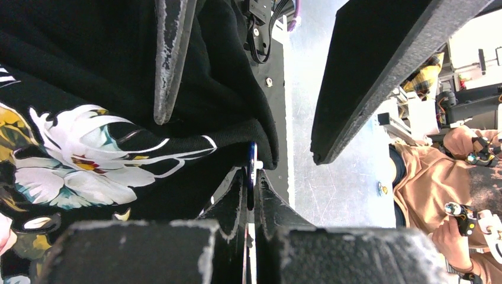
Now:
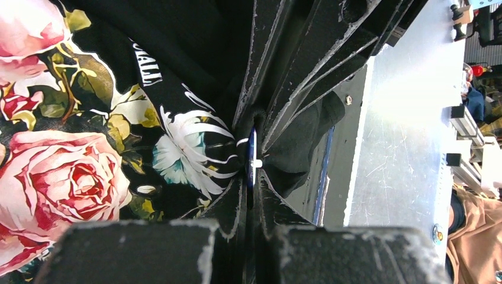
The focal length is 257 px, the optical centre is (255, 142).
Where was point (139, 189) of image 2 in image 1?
[27, 224]
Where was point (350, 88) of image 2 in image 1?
[268, 70]
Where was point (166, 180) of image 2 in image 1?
[62, 207]
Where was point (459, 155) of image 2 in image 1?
[387, 114]
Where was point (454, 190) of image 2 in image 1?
[392, 145]
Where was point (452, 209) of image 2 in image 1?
[394, 163]
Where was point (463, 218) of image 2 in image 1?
[404, 168]
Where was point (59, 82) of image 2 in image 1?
out of view
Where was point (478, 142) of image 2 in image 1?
[403, 99]
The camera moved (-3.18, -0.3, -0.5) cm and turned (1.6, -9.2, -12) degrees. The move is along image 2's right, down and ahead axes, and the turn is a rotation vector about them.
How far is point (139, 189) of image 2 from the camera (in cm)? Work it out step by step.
Match in image 1: (27, 224)
Lens distortion: small
With the camera's turn undone = (27, 224) rotated by (-1.6, 9.2, 12) degrees = (80, 182)
Disparity in x = 80 − 139 = -59 px
Pixels from centre = 80 − 255 = -175 px
Depth = (focal length × move right − pixels from centre × move ahead) / disparity = (257 × (-3.18) − (-175) × (-0.5)) / (-59) = (-817.26 − 87.5) / (-59) = -904.76 / (-59) = 15.3 cm
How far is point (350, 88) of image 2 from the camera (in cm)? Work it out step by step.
Match in image 1: (268, 70)
Lens distortion: small
With the camera's turn undone = (268, 70) rotated by (-1.6, 9.2, 12) degrees = (324, 85)
Disparity in x = 324 − 350 = -26 px
Pixels from centre = 324 − 255 = 69 px
Depth = (focal length × move right − pixels from centre × move ahead) / disparity = (257 × (-3.18) − 69 × (-0.5)) / (-26) = (-817.26 − (-34.5)) / (-26) = -782.76 / (-26) = 30.1 cm
